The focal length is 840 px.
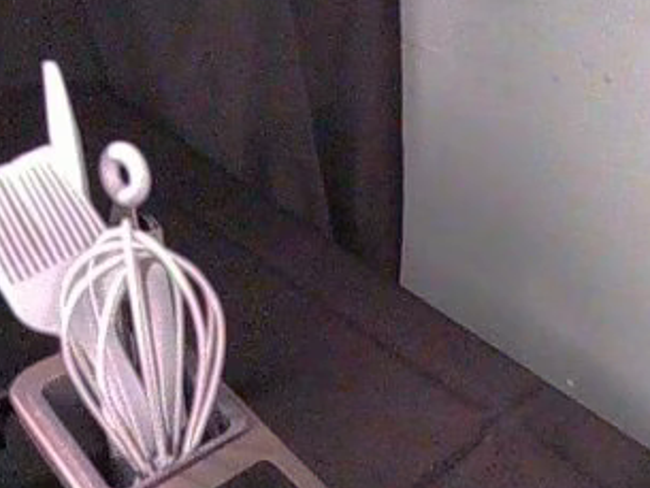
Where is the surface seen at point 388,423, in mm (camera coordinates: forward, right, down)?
(484, 38, 105)

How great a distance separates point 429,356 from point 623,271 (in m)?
0.37

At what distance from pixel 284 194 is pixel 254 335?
1.478 ft

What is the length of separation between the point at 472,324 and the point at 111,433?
0.81 m

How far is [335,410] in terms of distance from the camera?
0.50 meters

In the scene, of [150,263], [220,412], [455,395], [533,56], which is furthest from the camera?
[533,56]

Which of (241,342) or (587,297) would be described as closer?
(241,342)

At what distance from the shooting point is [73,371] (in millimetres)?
239

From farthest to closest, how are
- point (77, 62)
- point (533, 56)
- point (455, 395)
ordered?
point (77, 62) → point (533, 56) → point (455, 395)

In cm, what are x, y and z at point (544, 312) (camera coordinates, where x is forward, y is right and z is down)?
(92.6, 24.7, 7.7)

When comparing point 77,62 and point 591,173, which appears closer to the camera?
point 591,173

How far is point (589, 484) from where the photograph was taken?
1.427 feet

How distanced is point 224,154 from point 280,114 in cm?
7.6

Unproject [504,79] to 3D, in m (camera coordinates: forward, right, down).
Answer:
(0.823, 0.177, -0.161)

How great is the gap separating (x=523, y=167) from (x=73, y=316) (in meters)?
0.68

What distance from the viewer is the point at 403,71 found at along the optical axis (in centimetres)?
93.3

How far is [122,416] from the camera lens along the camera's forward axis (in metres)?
0.26

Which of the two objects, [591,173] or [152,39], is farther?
[152,39]

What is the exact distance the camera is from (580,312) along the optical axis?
87.9cm

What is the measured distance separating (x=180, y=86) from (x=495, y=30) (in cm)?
32.8

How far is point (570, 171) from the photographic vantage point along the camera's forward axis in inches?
31.80

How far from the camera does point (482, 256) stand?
3.170 feet

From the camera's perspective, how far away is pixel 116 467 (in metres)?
0.29
